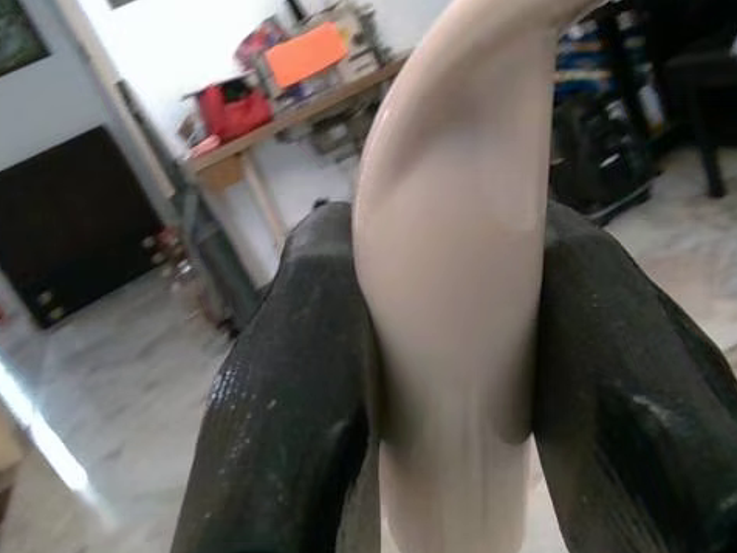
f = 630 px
What's the depth of point (442, 375) in this frame? Reply in plain English.

73 mm, roughly.

From the camera, how far is point (372, 341)? Reply in plain English.

It's roughly 71 mm from the lens.

How far does point (480, 330) lie from the point of view of this shot? Reply in plain English.

69 mm from the camera.

More than 180 mm between the camera and point (462, 467)? (Y/N)

N

